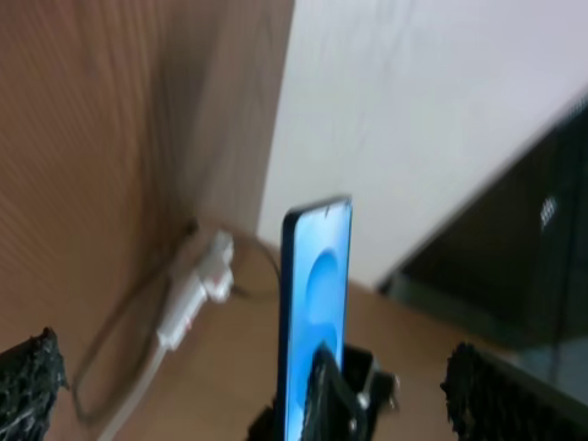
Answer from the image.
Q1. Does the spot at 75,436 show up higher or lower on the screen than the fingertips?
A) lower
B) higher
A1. A)

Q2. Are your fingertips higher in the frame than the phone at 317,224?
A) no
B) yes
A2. A)

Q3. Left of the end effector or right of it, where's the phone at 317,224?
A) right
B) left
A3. A)

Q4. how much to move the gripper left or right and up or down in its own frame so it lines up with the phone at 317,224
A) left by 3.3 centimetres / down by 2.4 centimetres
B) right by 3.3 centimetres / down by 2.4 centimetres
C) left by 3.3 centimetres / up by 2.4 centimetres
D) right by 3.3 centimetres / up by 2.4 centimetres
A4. B)

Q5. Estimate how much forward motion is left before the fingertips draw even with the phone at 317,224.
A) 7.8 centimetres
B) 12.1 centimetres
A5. B)

